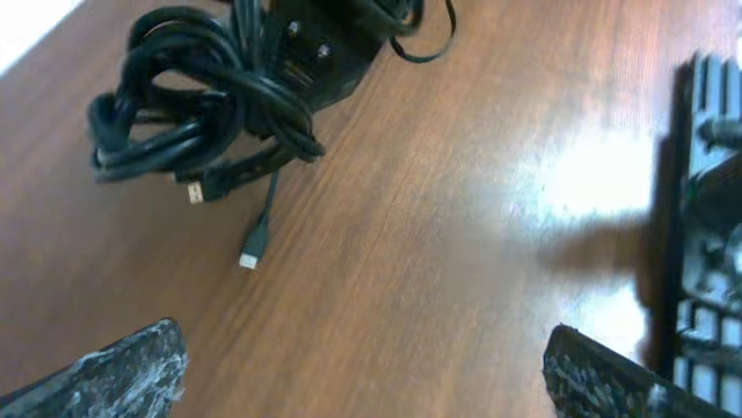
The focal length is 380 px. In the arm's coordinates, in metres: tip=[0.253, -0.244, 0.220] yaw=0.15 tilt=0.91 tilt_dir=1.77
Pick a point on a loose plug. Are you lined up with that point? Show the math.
Loose plug: pixel (248, 258)
Spot straight below the gripper: (388, 377)
Offset right in the image ≈ -0.125 m
Offset up in the image ≈ 0.098 m
Image right, in the arm's axes = (cos(yaw), sin(yaw)) = (cos(0.15), sin(0.15)) = (0.989, 0.149)
Image up, in the arm's axes = (-sin(yaw), cos(yaw)) = (-0.149, 0.989)
Move = offset right × image right + offset up × image up = -0.125 × (0.989, 0.149) + 0.098 × (-0.149, 0.989) = (-0.138, 0.078) m
New position = tip + move = (0.253, -0.244) + (-0.138, 0.078) = (0.115, -0.166) m
Length of the move = √((-0.138)² + 0.078²) = 0.159 m
Lined up (within 0.02 m)? 0.159 ≥ 0.02, so no
